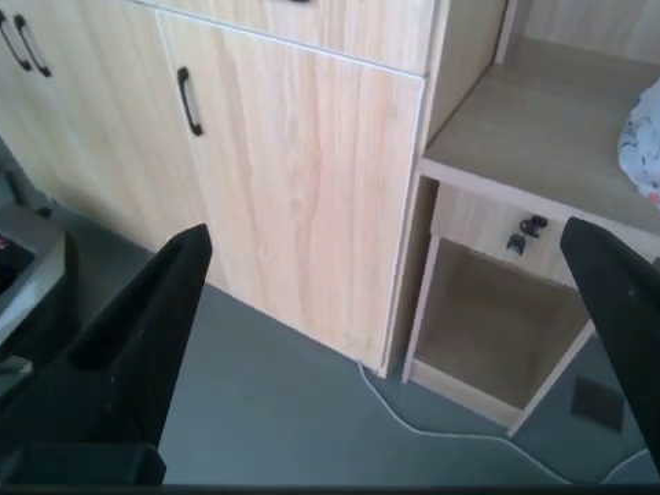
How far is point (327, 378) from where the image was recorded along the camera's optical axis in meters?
1.107

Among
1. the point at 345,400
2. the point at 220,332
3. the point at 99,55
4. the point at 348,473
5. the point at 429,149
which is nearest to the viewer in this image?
the point at 429,149

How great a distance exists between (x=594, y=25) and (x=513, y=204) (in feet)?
1.489

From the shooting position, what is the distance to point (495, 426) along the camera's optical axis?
1.031m

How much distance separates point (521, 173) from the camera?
59.5cm

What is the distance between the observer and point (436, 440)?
1016mm

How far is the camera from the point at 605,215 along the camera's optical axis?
544 mm

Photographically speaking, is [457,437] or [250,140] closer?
[250,140]

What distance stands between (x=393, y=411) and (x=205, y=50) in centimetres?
84.9

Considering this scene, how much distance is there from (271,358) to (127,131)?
617mm

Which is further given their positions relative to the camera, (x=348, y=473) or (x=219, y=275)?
(x=219, y=275)

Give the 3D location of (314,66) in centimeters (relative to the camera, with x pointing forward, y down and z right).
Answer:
(61.0, -24.0, -2.0)

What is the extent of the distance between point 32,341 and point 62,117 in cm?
50.6

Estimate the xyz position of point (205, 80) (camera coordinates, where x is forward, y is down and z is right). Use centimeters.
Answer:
(72.7, -26.3, -19.5)

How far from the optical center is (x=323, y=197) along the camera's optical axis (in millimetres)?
762

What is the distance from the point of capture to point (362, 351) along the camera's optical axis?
3.392ft

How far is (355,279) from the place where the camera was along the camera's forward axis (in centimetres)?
86.7

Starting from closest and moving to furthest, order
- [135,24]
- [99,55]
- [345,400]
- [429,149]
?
[429,149] < [135,24] < [99,55] < [345,400]

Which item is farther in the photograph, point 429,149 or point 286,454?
point 286,454

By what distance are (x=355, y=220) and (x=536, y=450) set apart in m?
0.697

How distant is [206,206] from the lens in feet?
3.162

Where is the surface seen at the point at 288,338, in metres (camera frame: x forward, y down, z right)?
(1.175, 0.240, -0.106)

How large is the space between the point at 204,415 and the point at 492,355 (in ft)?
2.248
